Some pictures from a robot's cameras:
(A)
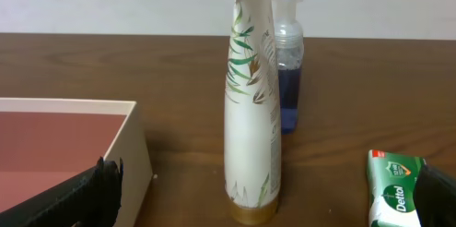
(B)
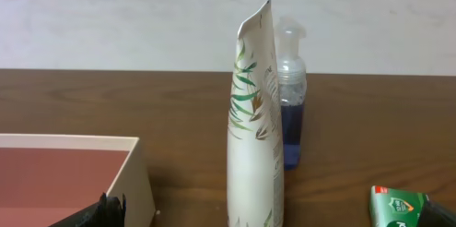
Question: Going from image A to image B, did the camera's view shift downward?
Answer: No.

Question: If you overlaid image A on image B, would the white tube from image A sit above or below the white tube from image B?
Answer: Above.

